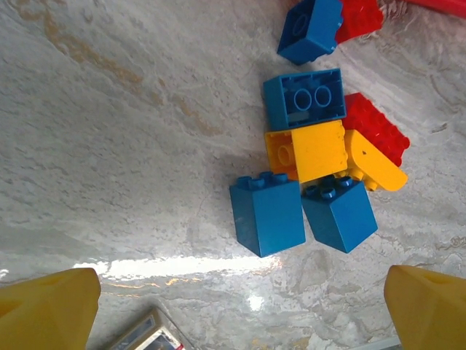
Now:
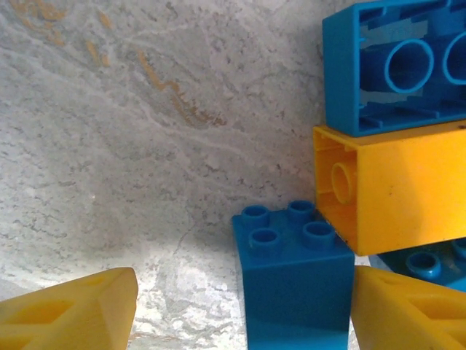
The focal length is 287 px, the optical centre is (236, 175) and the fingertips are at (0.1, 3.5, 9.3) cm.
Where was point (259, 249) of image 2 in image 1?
[256, 186]
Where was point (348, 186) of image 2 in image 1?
[288, 154]
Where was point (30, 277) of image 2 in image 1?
[105, 240]
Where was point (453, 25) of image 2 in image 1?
[315, 84]
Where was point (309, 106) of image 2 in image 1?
[260, 123]
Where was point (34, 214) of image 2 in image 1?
[113, 193]
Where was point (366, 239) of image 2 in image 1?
[301, 173]
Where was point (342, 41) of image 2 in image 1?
[275, 90]
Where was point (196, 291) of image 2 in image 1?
[211, 240]
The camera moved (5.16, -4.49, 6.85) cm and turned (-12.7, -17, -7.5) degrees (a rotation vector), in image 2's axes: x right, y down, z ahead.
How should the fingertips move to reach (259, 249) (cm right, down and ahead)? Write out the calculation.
Same point in image 1: (256, 186)
Lens distortion: small
Corrected for the turn = (256, 186) rotated by (12.7, 17, 7.5) degrees = (350, 129)
Parallax in y = 129 - 249 = -120 px
Pixels from centre = 129 - 175 = -46 px
Depth = (focal length · move down - pixels from centre · move ahead) / parallax = (287 · (-4.49) - (-46) · 6.85) / (-120) = (-1288.63 - (-315.1)) / (-120) = -973.53 / (-120) = 8.1 cm
Right of the camera = (x - centre x) · depth / focal length = (259 - 236) · 8.1 / 287 = 0.6 cm
Down from the camera = (y - centre y) · depth / focal length = (249 - 175) · 8.1 / 287 = 2.1 cm
Offset = (right, down, depth) - fingertips = (0.6, 2.1, 8.1) - (0.1, 3.5, 9.3) = (0.5, -1.4, -1.2) cm
Is that point where the fingertips would close? maybe
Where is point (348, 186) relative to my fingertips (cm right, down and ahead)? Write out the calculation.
Same point in image 1: (288, 154)
Lens distortion: small
Corrected for the turn = (288, 154) rotated by (12.7, 17, 7.5) degrees = (396, 96)
Parallax in y = 96 - 186 = -90 px
Pixels from centre = 96 - 175 = -79 px
Depth = (focal length · move down - pixels from centre · move ahead) / parallax = (287 · (-4.49) - (-79) · 6.85) / (-90) = (-1288.63 - (-541.15)) / (-90) = -747.48 / (-90) = 8.3 cm
Right of the camera = (x - centre x) · depth / focal length = (348 - 236) · 8.3 / 287 = 3.2 cm
Down from the camera = (y - centre y) · depth / focal length = (186 - 175) · 8.3 / 287 = 0.3 cm
Offset = (right, down, depth) - fingertips = (3.2, 0.3, 8.3) - (0.1, 3.5, 9.3) = (3.1, -3.2, -1.0) cm
Is that point where the fingertips would close? no
